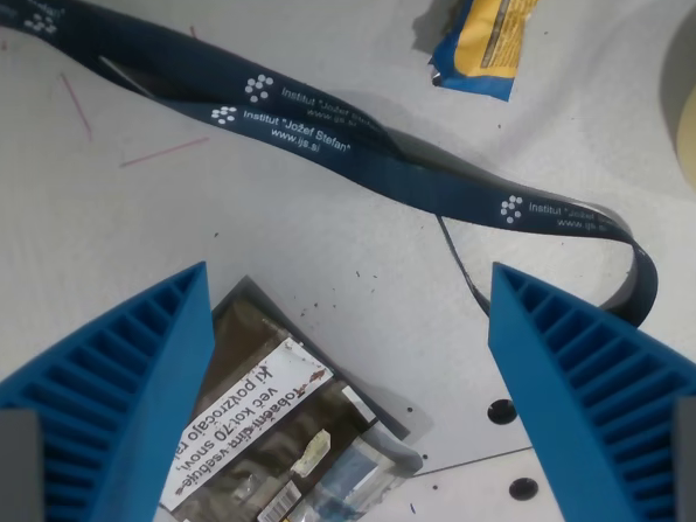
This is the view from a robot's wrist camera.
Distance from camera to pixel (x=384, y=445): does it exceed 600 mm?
no

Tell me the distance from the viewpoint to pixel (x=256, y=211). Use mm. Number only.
363

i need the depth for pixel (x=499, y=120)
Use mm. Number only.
346

